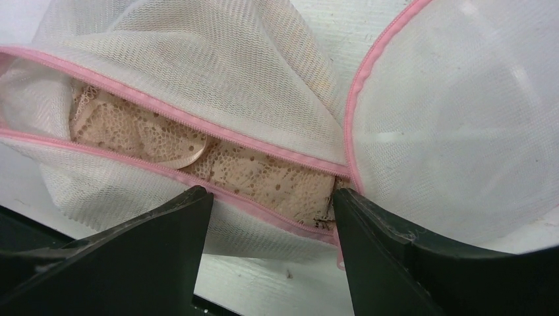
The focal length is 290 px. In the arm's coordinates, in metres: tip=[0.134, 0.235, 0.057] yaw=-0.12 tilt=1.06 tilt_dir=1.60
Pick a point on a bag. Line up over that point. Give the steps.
Bag: at (169, 95)
Where the gripper would land: (271, 192)
Gap right in the image ~ -0.038 m
Gap up in the image ~ 0.043 m
Image right, in the arm's axes = (cos(yaw), sin(yaw)) = (cos(-0.12), sin(-0.12)) = (0.993, -0.120)
Image up, in the arm's axes = (-sin(yaw), cos(yaw)) = (0.120, 0.993)
Move = gap right * image right + gap up * image up = -0.038 * (0.993, -0.120) + 0.043 * (0.120, 0.993) = (-0.033, 0.047) m
Target = tip + move = (0.134, 0.235) + (-0.033, 0.047) = (0.101, 0.282) m
Length of the move = sqrt((-0.033)**2 + 0.047**2) = 0.057 m
Already lined up (within 0.02 m)? 0.057 >= 0.02, so no
